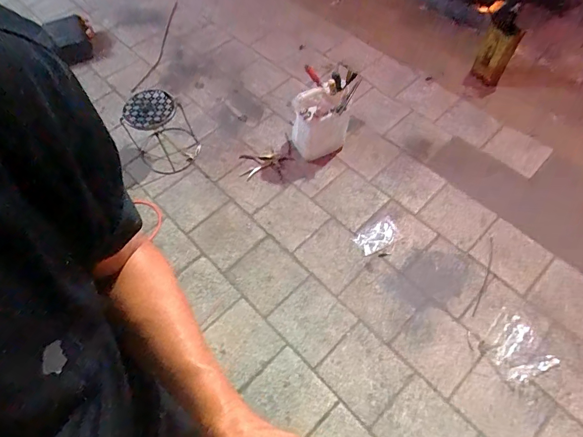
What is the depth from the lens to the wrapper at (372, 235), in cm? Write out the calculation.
Edge pixels: (358, 247), (396, 226)
Actual span across the line of sight ≈ 17.9 cm
Span in pixels = sqrt((396 - 358)^2 + (247 - 226)^2) = 43 px
Focal length ≈ 370 px
Distance = focal length * actual span / span in pixels = 370 * 17.9 / 43 = 154.0 cm
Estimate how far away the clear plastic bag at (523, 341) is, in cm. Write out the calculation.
Edge pixels: (502, 308), (553, 368)
Actual span across the line of sight ≈ 27.2 cm
Span in pixels = sqrt((553 - 502)^2 + (368 - 308)^2) = 79 px
Distance = focal length * actual span / span in pixels = 370 * 27.2 / 79 = 127.4 cm
